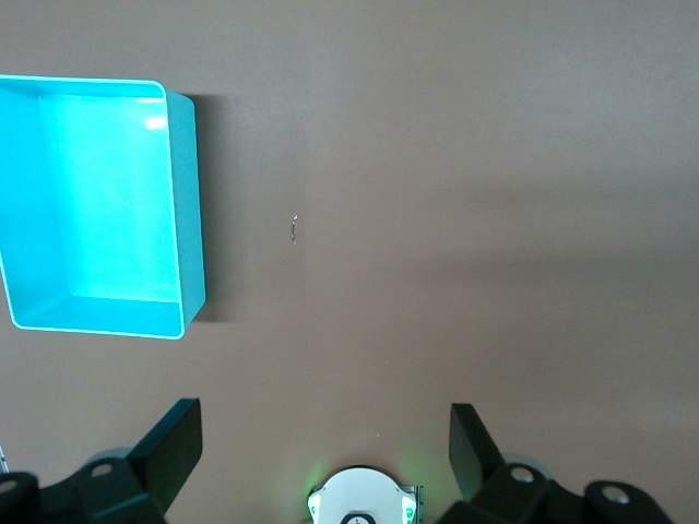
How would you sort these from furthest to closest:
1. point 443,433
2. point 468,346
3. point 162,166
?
point 443,433 → point 468,346 → point 162,166

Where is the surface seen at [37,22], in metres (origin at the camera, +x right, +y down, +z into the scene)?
(-0.414, -0.321, 0.553)

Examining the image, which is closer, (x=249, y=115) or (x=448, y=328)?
(x=249, y=115)

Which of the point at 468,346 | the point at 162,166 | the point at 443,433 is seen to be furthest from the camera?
the point at 443,433

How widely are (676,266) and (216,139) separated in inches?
26.70

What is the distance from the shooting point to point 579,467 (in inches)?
28.08

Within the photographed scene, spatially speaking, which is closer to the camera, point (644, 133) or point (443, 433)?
point (644, 133)

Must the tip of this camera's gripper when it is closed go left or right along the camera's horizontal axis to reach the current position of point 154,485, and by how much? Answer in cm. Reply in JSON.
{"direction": "left", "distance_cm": 4.5}

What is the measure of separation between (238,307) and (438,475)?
450mm

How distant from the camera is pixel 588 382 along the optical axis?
26.18 inches

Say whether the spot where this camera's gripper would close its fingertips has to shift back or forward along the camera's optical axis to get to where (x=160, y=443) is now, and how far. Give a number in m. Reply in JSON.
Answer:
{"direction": "back", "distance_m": 0.044}

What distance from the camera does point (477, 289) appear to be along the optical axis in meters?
0.63

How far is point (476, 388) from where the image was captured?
0.68m

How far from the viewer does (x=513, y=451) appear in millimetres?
710

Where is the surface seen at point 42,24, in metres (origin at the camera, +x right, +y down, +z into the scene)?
(-0.409, -0.319, 0.554)

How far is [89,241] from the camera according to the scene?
644mm

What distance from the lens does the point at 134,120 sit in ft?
1.92

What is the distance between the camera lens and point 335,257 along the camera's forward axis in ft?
2.05

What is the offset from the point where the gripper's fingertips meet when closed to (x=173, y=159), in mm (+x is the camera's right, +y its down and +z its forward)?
(-208, -192, 347)

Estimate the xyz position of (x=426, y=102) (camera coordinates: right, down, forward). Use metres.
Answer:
(0.097, -0.217, 0.556)

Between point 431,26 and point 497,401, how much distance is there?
1.835 ft

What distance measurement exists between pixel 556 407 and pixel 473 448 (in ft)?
2.16

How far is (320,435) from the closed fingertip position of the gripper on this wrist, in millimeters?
602

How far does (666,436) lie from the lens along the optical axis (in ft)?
2.25

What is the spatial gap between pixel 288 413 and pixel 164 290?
0.28 metres

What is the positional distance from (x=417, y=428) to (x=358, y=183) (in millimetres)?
415
